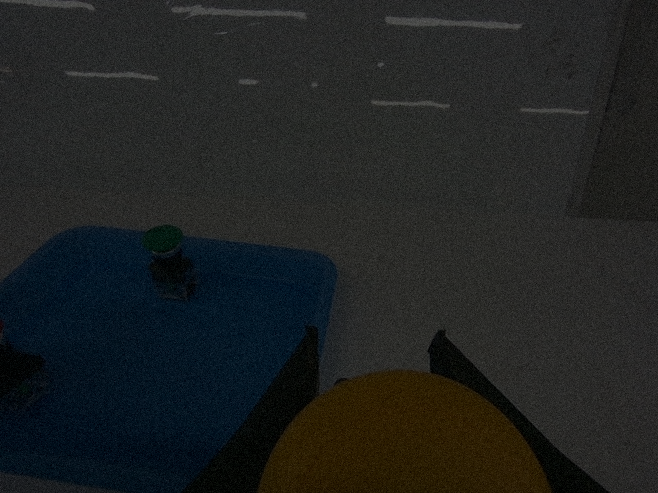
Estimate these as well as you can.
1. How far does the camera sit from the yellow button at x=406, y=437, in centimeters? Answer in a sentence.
From the viewpoint of this photo, the yellow button at x=406, y=437 is 6.2 cm away.
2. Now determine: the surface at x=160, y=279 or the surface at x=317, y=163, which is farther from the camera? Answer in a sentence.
Between the surface at x=160, y=279 and the surface at x=317, y=163, the greater distance from the camera belongs to the surface at x=317, y=163.
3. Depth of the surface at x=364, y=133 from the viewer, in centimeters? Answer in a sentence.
The camera is separated from the surface at x=364, y=133 by 57.1 cm.
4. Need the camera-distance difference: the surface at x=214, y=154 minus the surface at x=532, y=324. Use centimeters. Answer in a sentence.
Relative to the surface at x=532, y=324, the surface at x=214, y=154 is further back by 16.3 cm.
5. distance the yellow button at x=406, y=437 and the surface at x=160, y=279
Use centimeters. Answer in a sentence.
The segment joining the yellow button at x=406, y=437 and the surface at x=160, y=279 has a length of 39.9 cm.
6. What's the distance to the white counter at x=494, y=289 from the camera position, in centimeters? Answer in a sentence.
The distance between the lens and the white counter at x=494, y=289 is 47.2 cm.
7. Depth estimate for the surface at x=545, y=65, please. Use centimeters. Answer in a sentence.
From the lens, the surface at x=545, y=65 is about 53.2 cm away.
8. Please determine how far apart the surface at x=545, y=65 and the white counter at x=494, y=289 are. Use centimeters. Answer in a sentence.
Between the surface at x=545, y=65 and the white counter at x=494, y=289, the distance is 30.6 cm.
